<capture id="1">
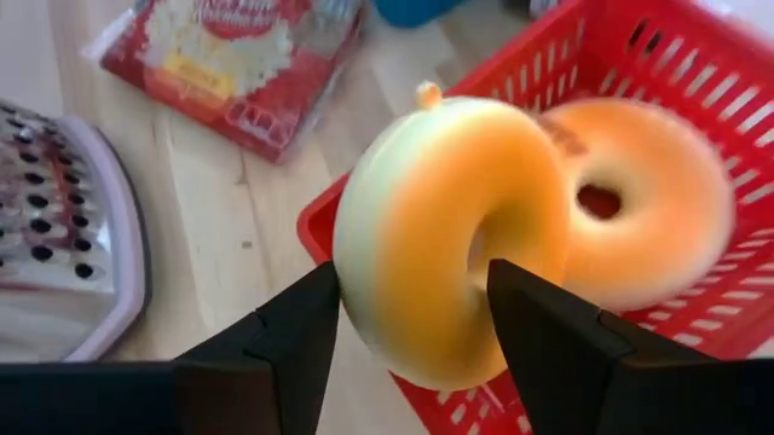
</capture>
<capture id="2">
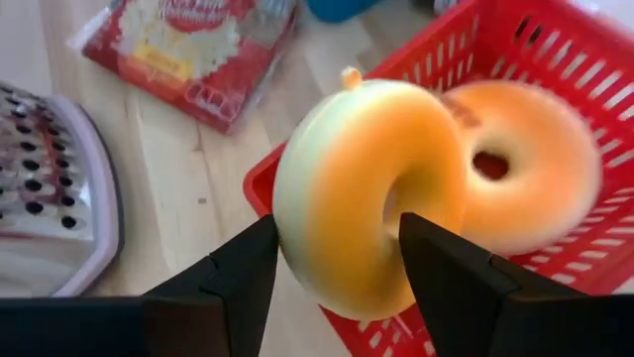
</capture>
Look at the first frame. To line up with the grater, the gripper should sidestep left.
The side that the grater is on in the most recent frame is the left.
